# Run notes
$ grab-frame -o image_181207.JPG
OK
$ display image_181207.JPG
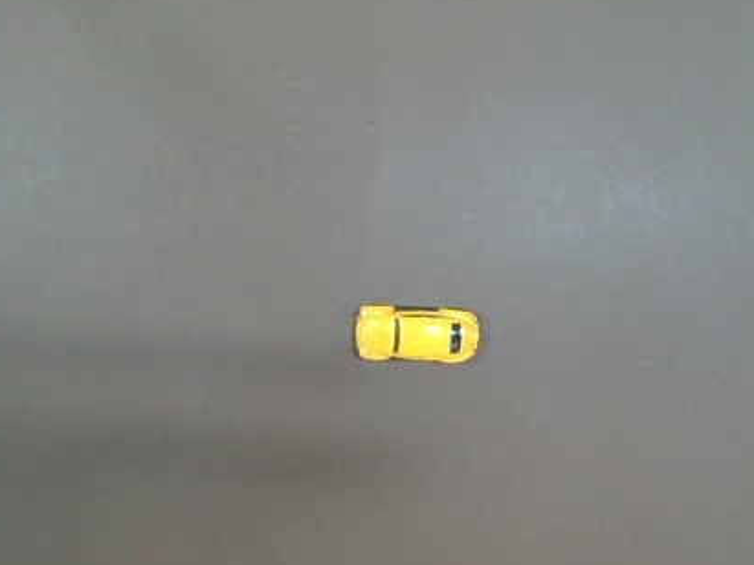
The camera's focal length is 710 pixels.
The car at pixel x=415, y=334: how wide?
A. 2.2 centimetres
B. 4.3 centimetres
B. 4.3 centimetres
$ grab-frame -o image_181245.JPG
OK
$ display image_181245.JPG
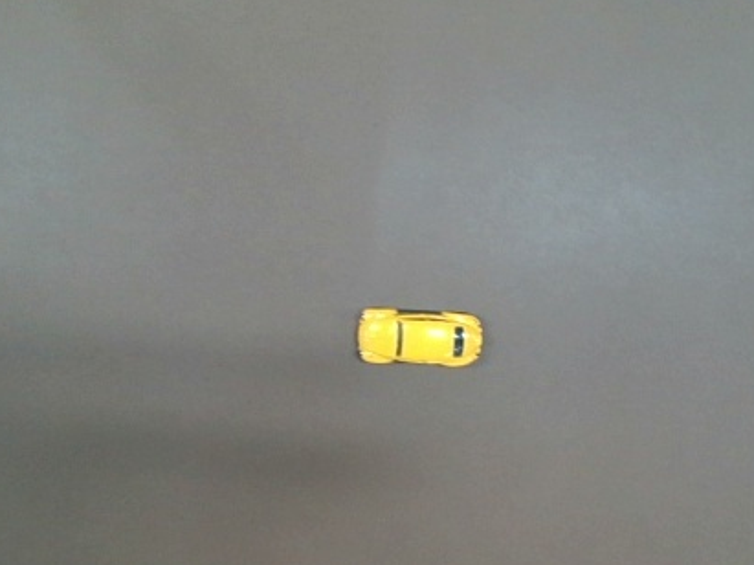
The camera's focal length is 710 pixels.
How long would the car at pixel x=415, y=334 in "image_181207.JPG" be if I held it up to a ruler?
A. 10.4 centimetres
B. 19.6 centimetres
A. 10.4 centimetres
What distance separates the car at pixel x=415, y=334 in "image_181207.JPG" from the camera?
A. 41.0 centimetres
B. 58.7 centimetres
B. 58.7 centimetres
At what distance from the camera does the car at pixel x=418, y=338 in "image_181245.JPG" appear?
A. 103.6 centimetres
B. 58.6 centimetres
B. 58.6 centimetres
